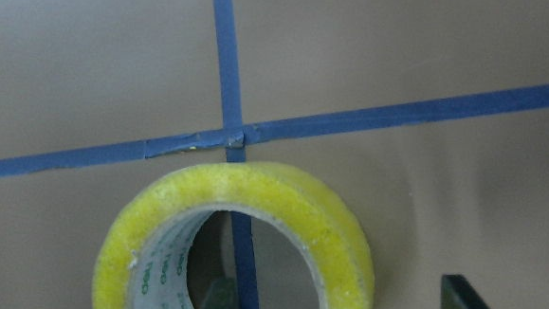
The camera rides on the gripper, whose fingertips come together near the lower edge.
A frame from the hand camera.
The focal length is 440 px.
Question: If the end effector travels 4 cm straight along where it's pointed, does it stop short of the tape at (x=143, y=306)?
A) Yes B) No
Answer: B

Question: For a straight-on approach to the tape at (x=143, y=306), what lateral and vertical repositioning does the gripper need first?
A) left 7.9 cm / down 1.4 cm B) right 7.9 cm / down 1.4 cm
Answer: A

